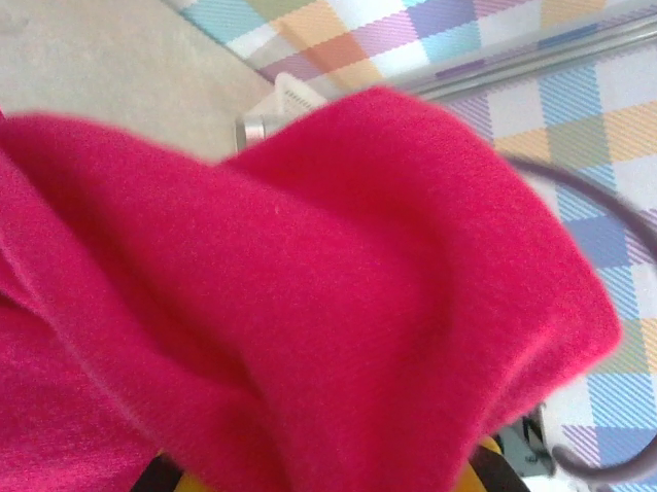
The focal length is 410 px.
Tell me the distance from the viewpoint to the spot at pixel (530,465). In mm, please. 224 millimetres from the camera.
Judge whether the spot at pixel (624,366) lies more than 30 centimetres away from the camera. yes
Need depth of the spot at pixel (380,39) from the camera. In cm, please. Approximately 63.7 centimetres.
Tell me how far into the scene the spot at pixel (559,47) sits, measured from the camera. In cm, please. 69.5 centimetres or so.
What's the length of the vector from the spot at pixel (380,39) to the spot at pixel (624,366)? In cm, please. It comes to 64.8 centimetres.
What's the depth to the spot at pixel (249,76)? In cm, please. Around 64.5 centimetres.
